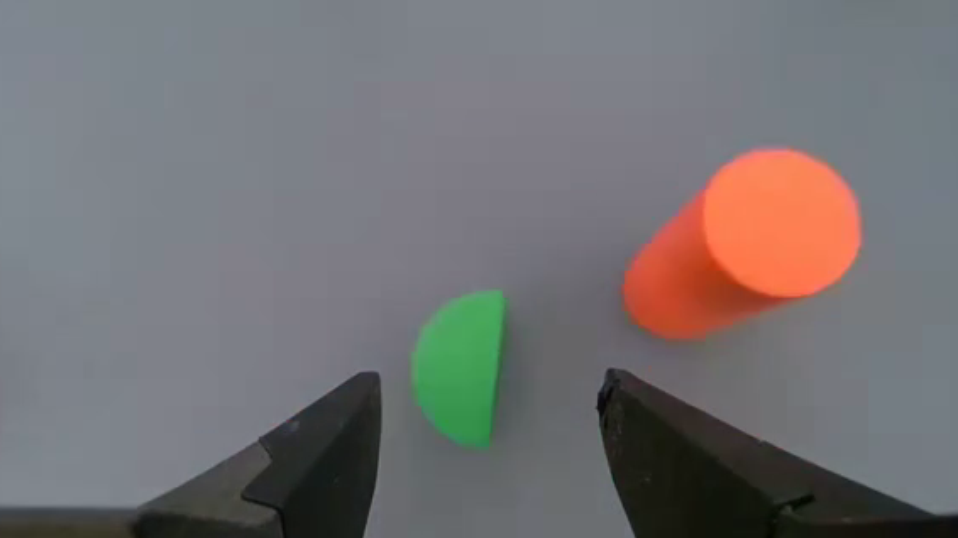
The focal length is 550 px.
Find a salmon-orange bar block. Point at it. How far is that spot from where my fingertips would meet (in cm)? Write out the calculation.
Where the fingertips would meet: pixel (490, 405), depth ≈ 11.0 cm
Salmon-orange bar block: pixel (757, 246), depth ≈ 9.9 cm
Ahead = object depth − fingertip depth = 9.9 − 11.0 = -1.1 cm
Right of the fingertips ≈ 4.8 cm
Down from the fingertips ≈ -3.1 cm
Straight-line distance = √(ahead² + right² + down²) = √((-1.1)² + 4.8² + (-3.1)²) = 5.8 cm
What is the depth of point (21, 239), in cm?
17.8
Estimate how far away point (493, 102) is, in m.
0.178
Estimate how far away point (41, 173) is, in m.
0.182
